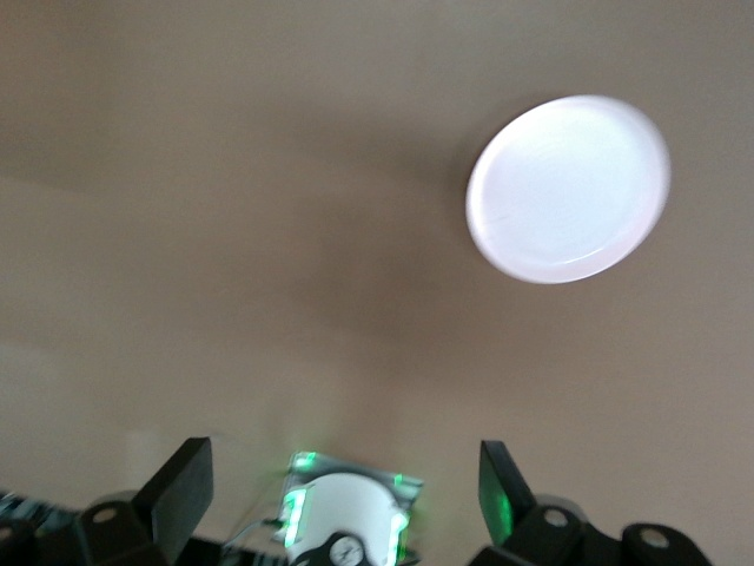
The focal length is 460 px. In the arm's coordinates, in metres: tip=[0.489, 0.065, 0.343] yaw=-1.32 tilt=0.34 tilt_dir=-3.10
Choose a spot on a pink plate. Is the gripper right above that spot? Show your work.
Pink plate: at (568, 188)
Where the gripper would land: (389, 198)
Offset right in the picture ≈ 0.180 m
Offset up in the picture ≈ 0.012 m
Picture right, in the arm's axes = (cos(yaw), sin(yaw)) = (cos(-1.32), sin(-1.32)) = (0.248, -0.969)
Picture up, in the arm's axes = (-sin(yaw), cos(yaw)) = (0.969, 0.248)
Move = offset right * picture right + offset up * picture up = 0.180 * (0.248, -0.969) + 0.012 * (0.969, 0.248) = (0.056, -0.171) m
Goal = tip + move = (0.489, 0.065) + (0.056, -0.171) = (0.545, -0.106) m
Distance to move = sqrt(0.056^2 + (-0.171)^2) = 0.180 m
Lined up (within 0.02 m)? 0.180 >= 0.02, so no
